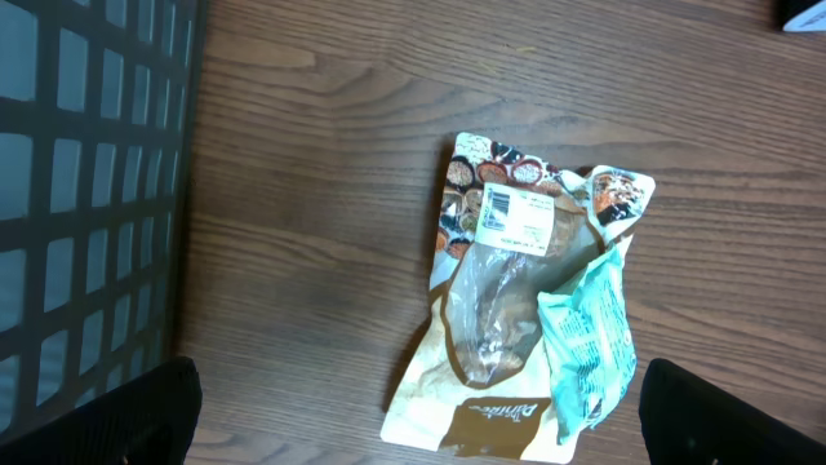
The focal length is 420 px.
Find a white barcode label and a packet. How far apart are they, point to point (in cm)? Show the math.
White barcode label: pixel (514, 226), depth ≈ 27.4 cm
Packet: pixel (518, 379), depth ≈ 29.4 cm
Difference across the image ≈ 10.7 cm
Depth difference = 29.4 − 27.4 = 2.0 cm
Total distance = √(difference across the image² + depth difference²) = √(10.7² + 2.0²) = 10.9 cm
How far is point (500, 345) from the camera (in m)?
0.29
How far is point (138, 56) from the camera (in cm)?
19.4
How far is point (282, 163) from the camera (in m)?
0.29
